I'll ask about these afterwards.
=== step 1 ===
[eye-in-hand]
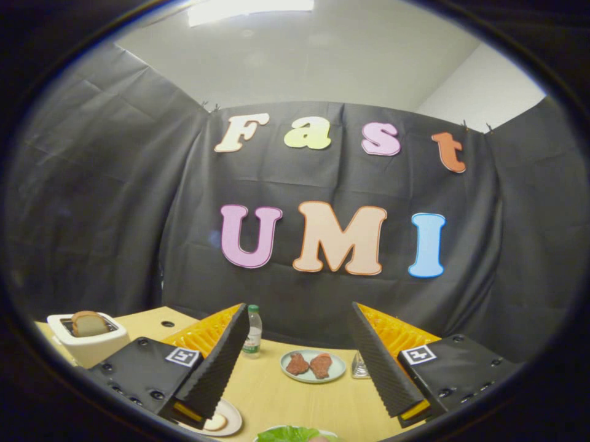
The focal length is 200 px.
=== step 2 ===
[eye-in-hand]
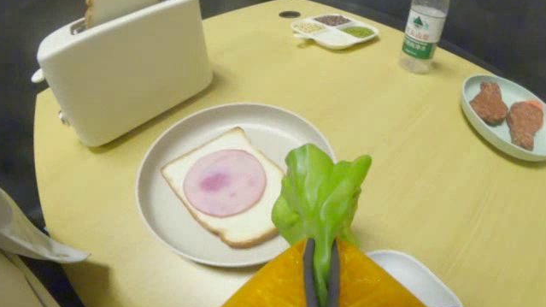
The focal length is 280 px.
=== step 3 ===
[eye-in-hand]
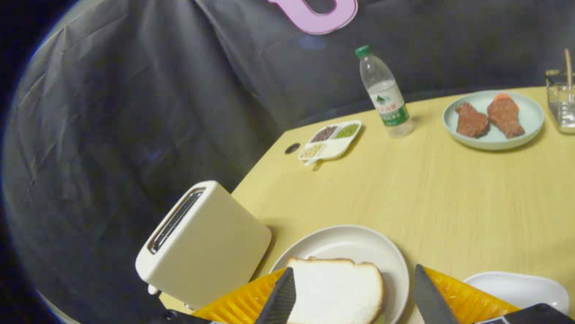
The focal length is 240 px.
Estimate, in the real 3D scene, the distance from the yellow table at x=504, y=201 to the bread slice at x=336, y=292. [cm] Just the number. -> 25.4
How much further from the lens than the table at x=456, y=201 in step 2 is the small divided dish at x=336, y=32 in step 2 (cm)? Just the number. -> 25.1
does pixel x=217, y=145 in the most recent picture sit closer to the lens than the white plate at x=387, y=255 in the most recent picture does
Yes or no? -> No
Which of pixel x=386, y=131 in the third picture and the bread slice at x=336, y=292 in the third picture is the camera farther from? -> pixel x=386, y=131 in the third picture
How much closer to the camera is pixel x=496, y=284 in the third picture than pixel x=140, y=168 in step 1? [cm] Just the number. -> 64.5
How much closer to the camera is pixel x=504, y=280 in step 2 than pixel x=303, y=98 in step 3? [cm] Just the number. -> 70.3
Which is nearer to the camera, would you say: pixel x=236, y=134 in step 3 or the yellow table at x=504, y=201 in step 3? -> yellow table at x=504, y=201 in step 3
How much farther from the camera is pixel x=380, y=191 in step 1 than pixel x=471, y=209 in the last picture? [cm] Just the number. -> 55.7
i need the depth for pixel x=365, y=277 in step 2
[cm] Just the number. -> 9.9
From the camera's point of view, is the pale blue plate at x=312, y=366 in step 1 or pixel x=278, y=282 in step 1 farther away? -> pixel x=278, y=282 in step 1
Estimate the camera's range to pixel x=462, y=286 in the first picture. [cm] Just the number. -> 59.4
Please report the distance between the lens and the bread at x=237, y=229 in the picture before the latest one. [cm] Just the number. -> 23.6
